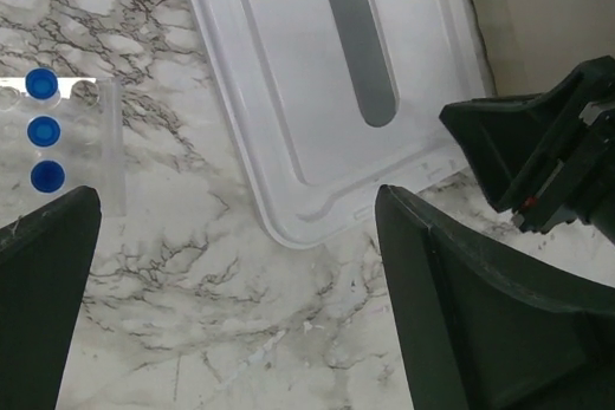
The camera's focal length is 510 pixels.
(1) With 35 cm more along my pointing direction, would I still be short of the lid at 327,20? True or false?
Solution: False.
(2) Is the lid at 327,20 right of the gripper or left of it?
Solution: Right.
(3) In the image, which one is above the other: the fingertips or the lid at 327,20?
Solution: The lid at 327,20.
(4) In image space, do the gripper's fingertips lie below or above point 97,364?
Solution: Above.
